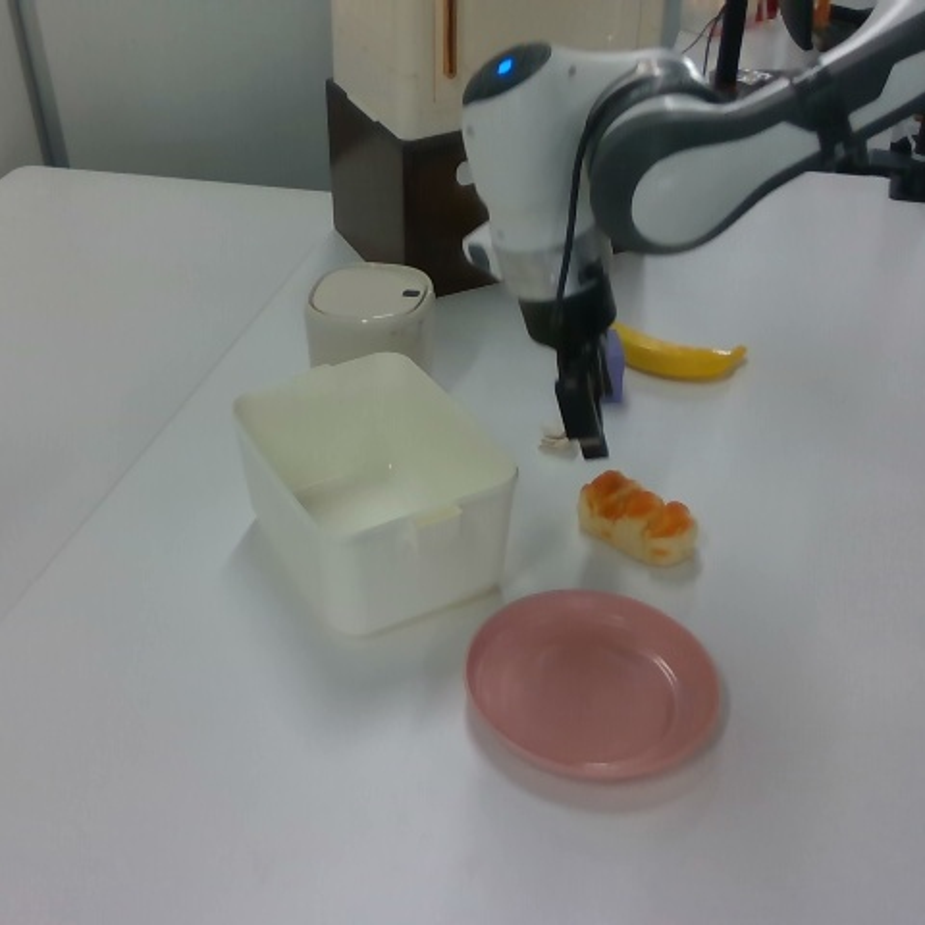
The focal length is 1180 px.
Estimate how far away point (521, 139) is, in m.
0.833
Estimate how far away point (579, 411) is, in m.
0.957
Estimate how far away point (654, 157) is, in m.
0.757
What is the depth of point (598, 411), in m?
0.983
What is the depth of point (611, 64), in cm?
83.2
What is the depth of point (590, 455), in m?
1.010
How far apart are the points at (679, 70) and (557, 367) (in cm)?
26.1
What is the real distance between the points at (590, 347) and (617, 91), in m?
0.230
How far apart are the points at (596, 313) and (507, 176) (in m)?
0.148
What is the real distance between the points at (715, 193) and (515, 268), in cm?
18.6
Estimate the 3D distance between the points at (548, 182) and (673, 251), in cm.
10.9
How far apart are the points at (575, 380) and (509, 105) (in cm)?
23.6
